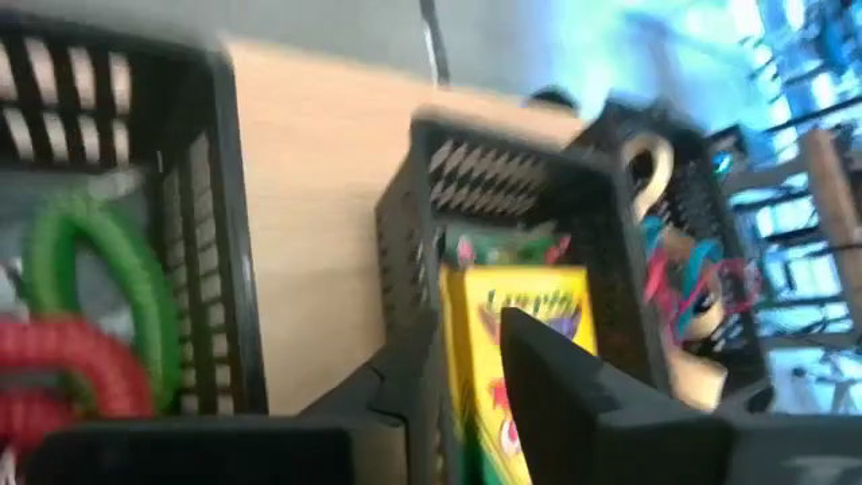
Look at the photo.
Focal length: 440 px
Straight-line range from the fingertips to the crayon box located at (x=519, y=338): 0.024 metres.
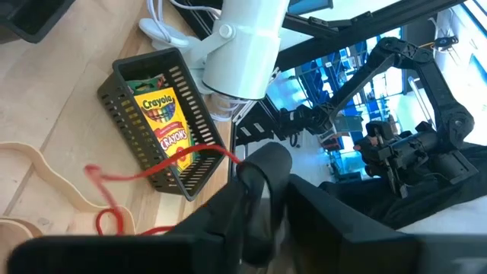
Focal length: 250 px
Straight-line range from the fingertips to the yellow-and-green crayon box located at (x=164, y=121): 0.206 metres.
